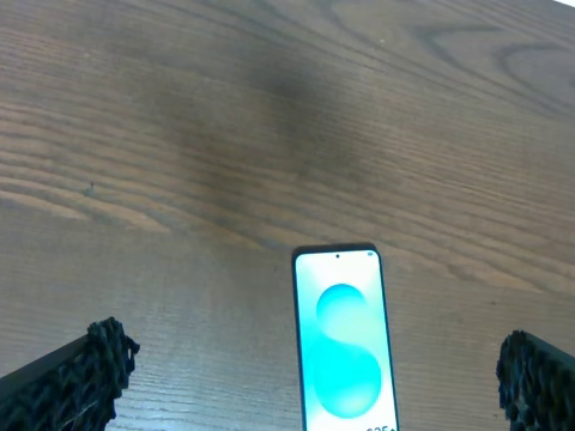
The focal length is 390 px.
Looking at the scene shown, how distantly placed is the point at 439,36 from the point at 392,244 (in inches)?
9.23

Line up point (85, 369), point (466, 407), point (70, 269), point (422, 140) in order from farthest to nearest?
point (422, 140) → point (466, 407) → point (70, 269) → point (85, 369)

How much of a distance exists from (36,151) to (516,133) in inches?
17.37

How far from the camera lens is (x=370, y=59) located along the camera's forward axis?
0.379m

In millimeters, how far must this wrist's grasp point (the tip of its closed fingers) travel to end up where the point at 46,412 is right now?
54

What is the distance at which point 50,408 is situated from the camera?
0.245ft

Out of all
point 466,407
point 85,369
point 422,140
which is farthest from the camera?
point 422,140

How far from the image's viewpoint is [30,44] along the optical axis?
1.070 feet

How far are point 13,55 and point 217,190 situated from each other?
0.631ft

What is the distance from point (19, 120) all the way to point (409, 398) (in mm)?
380

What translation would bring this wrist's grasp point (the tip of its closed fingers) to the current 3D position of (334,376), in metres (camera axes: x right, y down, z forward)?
(0.031, 0.091, 0.205)

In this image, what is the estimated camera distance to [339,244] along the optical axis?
332 mm

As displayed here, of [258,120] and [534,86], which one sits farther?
[534,86]

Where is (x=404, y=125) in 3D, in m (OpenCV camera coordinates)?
(0.113, -0.087, 0.369)

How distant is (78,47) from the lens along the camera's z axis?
1.090 feet

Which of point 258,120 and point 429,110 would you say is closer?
point 258,120

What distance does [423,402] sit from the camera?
0.315 m

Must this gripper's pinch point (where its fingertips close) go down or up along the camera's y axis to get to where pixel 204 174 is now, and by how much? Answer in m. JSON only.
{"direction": "up", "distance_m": 0.068}

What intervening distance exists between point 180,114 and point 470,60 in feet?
0.995

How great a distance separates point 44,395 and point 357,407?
272 millimetres

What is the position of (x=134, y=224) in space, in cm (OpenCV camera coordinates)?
(-11.7, 0.7, 30.9)

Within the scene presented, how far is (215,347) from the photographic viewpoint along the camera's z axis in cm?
29.9

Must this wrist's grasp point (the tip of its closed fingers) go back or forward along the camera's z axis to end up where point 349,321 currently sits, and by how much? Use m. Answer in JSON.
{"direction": "forward", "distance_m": 0.215}

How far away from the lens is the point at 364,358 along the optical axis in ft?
1.004

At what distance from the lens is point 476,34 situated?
41.0 cm

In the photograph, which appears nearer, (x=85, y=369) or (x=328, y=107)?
(x=85, y=369)

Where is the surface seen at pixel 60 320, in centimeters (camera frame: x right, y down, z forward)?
(-16.1, 7.5, 28.7)
